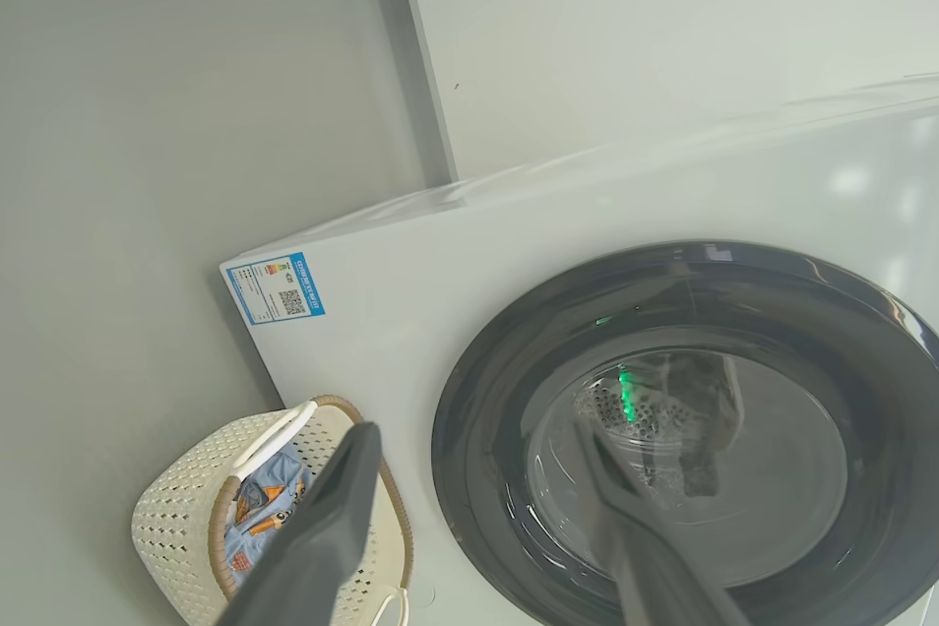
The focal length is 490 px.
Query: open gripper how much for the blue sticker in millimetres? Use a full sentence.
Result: The width across the blue sticker works out to 64 mm.
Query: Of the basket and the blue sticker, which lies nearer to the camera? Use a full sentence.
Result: In the depth comparison of the basket and the blue sticker, the closer one is the basket.
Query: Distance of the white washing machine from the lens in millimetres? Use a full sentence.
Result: In camera coordinates, the white washing machine has a depth of 342 mm.
